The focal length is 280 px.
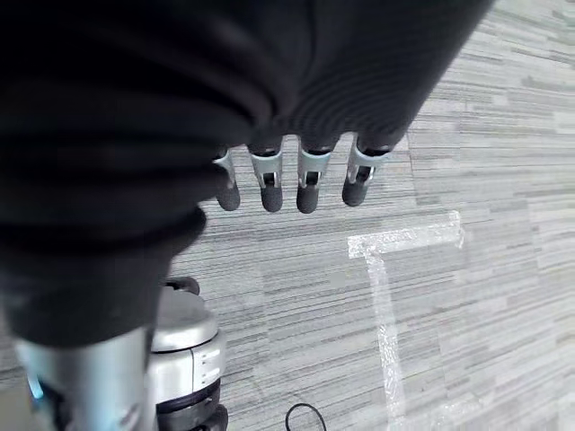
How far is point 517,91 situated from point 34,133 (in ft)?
4.61

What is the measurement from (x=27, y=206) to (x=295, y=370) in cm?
70.9

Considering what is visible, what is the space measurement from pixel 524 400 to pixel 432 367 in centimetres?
42.4

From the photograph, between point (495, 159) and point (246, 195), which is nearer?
point (246, 195)

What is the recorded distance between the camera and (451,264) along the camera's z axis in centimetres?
86.3

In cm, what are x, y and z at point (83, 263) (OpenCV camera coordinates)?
(-6.3, 1.1, 9.4)

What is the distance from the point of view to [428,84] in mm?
70

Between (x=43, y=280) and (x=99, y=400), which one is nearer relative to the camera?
(x=43, y=280)

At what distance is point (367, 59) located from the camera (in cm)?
5.8

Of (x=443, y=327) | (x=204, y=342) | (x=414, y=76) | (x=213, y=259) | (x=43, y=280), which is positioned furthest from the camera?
(x=443, y=327)

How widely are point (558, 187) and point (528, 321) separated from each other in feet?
1.70

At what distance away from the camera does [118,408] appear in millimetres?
141

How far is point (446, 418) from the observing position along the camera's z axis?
825 millimetres

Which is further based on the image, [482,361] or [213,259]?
[482,361]

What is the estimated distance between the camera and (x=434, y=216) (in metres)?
0.85

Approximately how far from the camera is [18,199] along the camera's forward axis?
0.268 feet

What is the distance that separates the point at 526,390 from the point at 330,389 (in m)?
0.74

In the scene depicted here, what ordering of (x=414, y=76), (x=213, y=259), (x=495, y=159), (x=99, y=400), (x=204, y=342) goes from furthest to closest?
(x=495, y=159) → (x=213, y=259) → (x=204, y=342) → (x=99, y=400) → (x=414, y=76)

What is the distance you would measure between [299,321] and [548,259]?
3.199 feet

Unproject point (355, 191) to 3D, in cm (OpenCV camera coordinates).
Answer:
(5.6, -2.6, 19.4)

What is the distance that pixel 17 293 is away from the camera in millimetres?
96

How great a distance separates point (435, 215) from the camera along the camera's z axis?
2.804 ft

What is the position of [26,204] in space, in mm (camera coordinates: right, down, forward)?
(-72, -7, 83)
